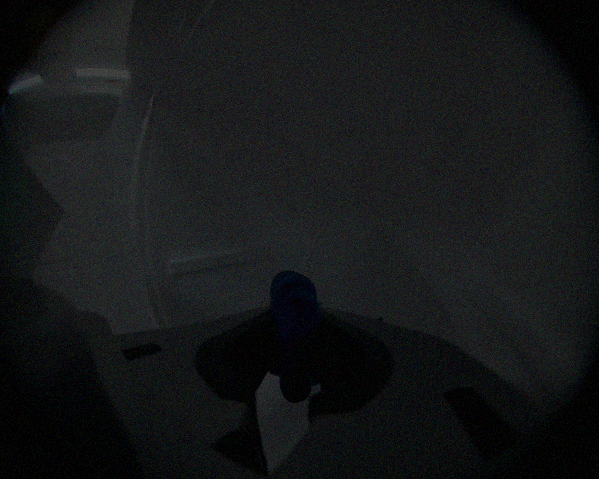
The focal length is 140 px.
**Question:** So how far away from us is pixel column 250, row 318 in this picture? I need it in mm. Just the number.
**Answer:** 77

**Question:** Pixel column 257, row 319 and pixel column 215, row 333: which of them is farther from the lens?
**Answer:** pixel column 257, row 319

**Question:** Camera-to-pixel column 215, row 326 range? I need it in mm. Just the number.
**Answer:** 63

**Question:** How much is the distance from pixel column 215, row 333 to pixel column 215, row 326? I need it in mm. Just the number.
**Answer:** 8

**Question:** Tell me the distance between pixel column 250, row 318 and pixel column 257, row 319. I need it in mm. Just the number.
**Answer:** 5

